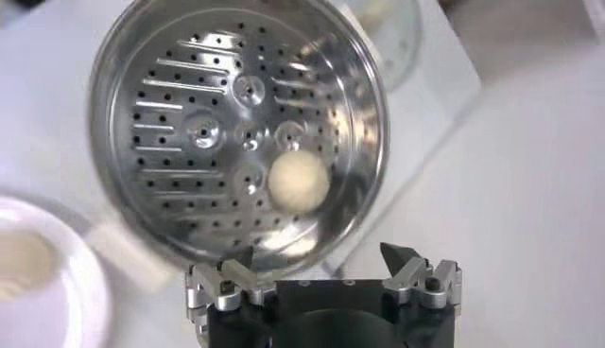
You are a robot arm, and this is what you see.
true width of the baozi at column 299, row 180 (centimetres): 7.6
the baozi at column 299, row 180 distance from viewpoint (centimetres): 35.8
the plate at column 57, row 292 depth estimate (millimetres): 409
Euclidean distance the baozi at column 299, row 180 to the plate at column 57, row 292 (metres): 0.358
